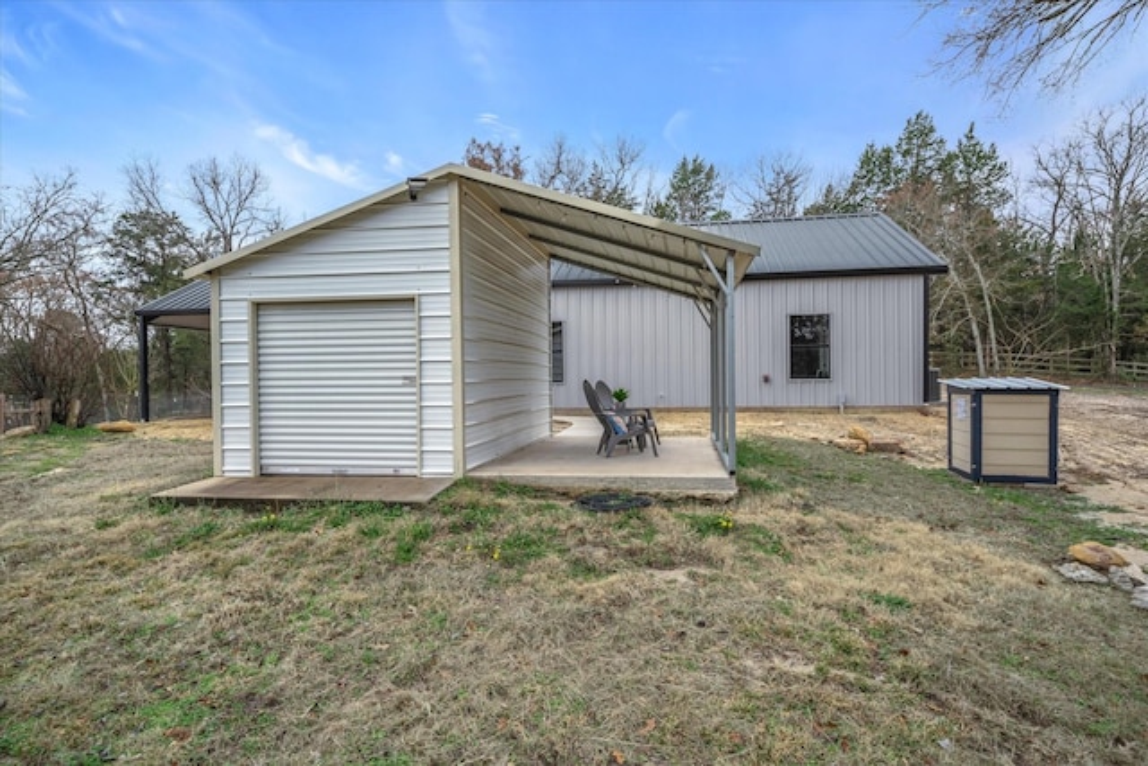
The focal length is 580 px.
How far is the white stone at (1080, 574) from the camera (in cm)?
320.5
